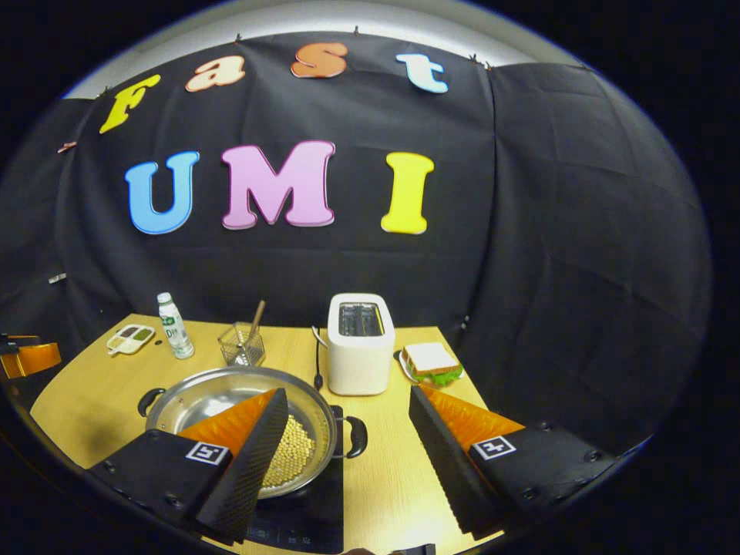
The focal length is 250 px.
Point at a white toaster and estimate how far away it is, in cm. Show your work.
Position in the image: (359, 343)
Edges: (327, 344), (394, 344)
Size in the image = 394 - 327 = 67 px
Actual size: about 11.9 cm
Depth = focal length * actual size / size in the image = 250 * 11.9 / 67 = 44.4 cm
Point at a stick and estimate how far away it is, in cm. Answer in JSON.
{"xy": [257, 316], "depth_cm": 58.5}
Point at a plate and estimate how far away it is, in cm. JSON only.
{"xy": [405, 368], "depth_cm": 53.8}
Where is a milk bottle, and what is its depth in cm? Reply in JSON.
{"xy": [176, 315], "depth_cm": 52.4}
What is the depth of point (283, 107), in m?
0.589
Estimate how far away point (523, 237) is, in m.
0.708
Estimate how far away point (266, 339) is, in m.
0.693
